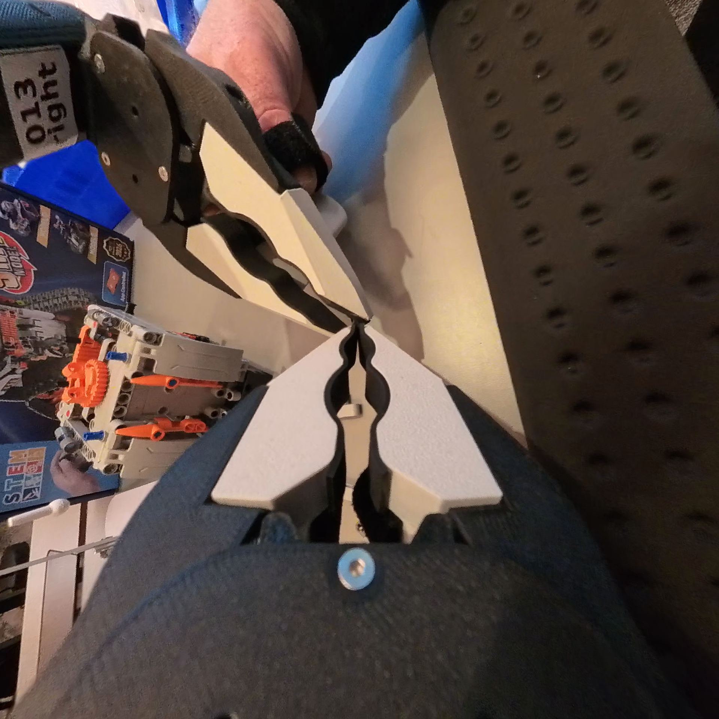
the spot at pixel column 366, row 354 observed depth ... 0.121 meters
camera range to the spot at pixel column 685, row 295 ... 0.117 meters
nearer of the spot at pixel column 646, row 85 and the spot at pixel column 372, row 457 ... the spot at pixel column 372, row 457
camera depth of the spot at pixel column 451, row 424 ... 0.082 meters
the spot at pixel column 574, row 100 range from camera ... 0.145 meters
